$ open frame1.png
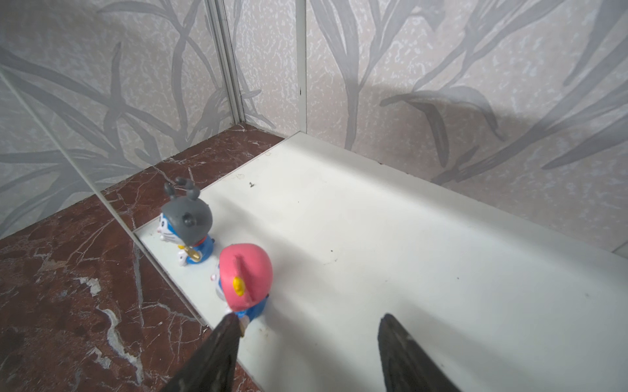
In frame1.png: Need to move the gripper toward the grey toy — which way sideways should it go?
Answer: Left.
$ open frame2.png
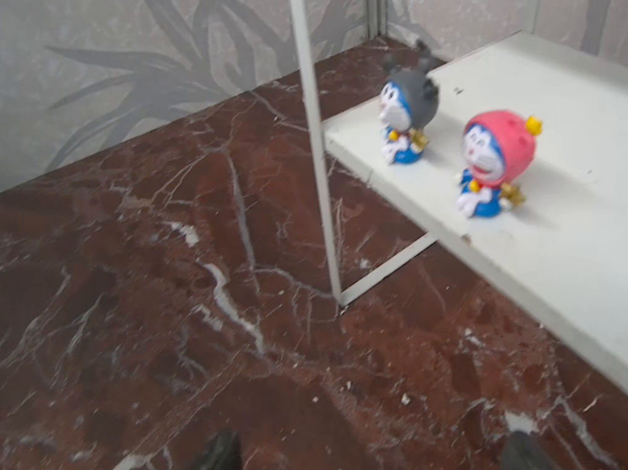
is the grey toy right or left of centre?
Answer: Right.
